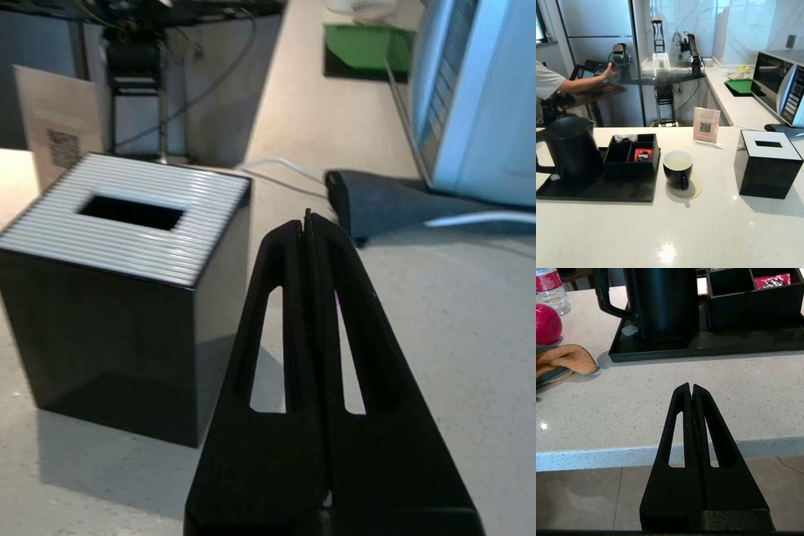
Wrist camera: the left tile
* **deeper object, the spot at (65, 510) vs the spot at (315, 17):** the spot at (315, 17)
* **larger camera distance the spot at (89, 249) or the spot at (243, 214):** the spot at (243, 214)
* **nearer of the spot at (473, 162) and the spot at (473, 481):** the spot at (473, 481)
